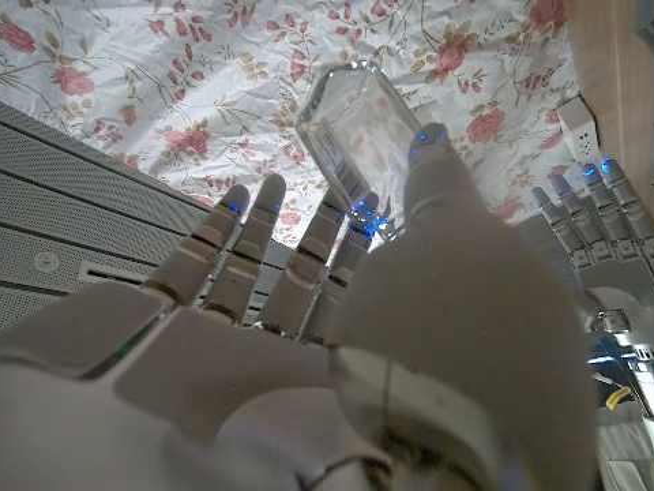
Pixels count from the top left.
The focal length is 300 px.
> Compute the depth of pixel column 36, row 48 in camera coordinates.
about 49 centimeters
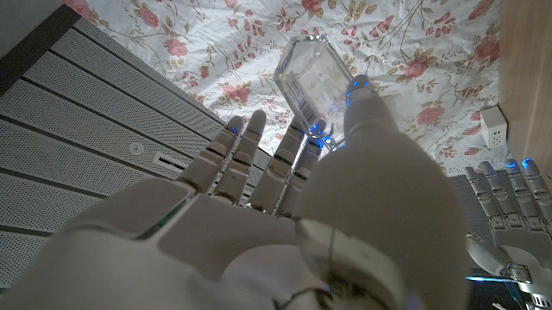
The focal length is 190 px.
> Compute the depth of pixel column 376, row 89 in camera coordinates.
about 60 centimeters
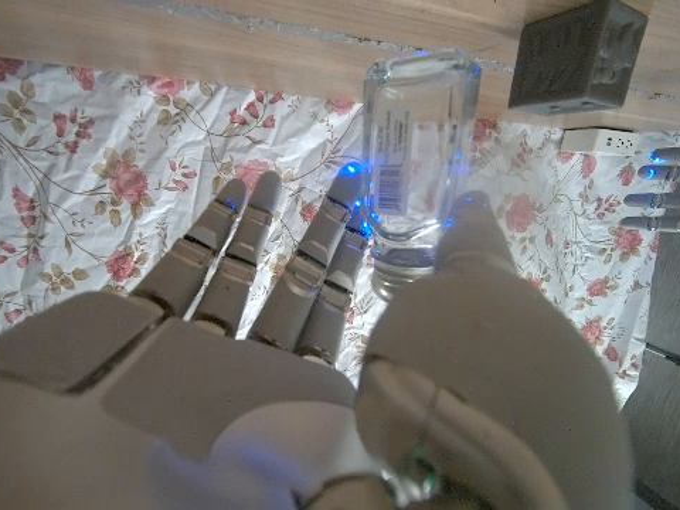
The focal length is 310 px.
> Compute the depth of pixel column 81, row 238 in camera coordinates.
about 46 centimeters
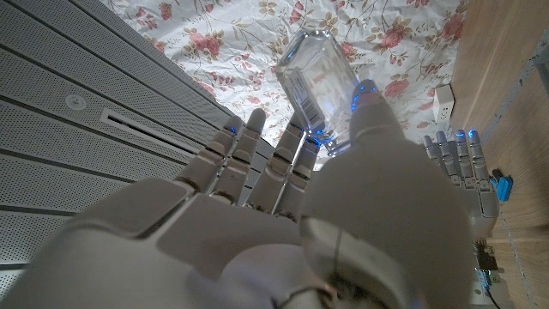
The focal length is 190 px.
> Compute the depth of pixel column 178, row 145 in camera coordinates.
about 140 centimeters
